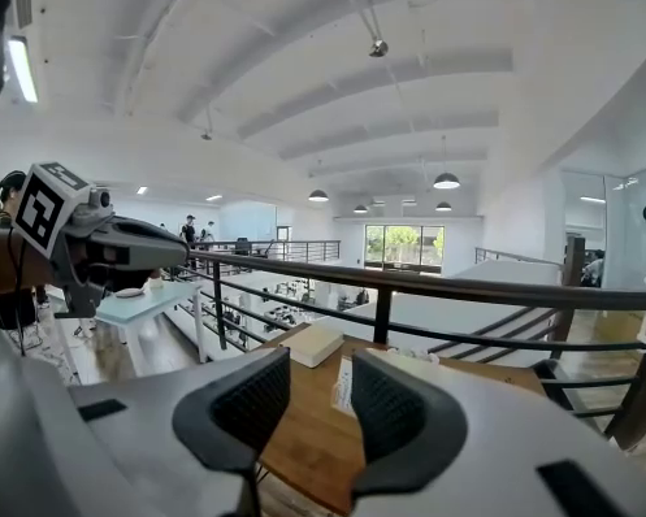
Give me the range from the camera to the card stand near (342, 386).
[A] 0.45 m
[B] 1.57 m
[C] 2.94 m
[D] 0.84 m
[A]
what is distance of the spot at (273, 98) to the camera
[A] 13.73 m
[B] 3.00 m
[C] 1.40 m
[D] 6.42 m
[B]
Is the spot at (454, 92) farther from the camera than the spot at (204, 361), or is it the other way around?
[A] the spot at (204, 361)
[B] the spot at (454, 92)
[B]
